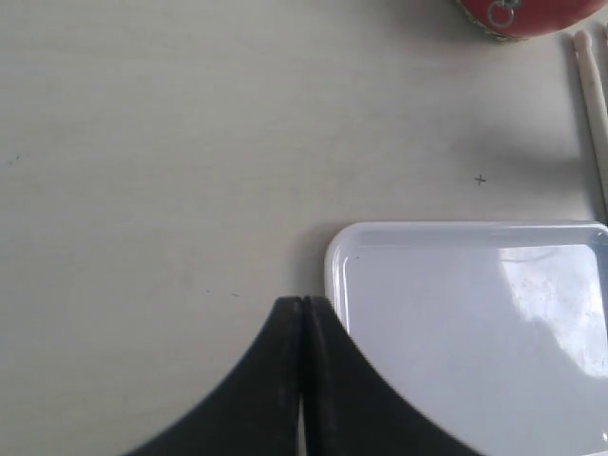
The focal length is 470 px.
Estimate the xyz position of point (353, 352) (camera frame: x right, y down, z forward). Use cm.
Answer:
(1.0, 2.8, 8.9)

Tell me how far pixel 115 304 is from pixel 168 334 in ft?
0.116

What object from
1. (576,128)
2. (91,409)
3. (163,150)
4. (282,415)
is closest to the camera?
(282,415)

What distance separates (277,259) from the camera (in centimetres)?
30.7

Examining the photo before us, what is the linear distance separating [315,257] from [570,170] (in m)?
0.239

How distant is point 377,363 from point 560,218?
198 mm

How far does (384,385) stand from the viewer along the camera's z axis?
7.9 centimetres

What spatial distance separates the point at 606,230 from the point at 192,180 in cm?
33.8

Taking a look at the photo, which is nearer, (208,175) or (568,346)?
(208,175)

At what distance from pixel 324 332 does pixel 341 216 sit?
23.3cm

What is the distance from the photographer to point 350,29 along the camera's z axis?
0.354m

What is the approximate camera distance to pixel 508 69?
0.394m

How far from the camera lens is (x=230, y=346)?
28.9 cm

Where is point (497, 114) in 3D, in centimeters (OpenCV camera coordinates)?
(15.8, -7.5, 38.3)

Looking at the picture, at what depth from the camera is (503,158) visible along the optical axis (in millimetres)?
377

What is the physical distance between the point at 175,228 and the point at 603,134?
0.365 metres

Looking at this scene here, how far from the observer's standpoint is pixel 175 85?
30.7 centimetres

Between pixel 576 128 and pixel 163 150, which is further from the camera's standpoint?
pixel 576 128

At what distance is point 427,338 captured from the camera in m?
0.329

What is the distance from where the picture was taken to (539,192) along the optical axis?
15.02 inches

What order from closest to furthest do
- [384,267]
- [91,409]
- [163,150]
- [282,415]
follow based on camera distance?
[282,415], [91,409], [163,150], [384,267]

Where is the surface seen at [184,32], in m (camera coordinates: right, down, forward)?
(-0.079, -0.117, 0.315)

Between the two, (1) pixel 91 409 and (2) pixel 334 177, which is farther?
(2) pixel 334 177
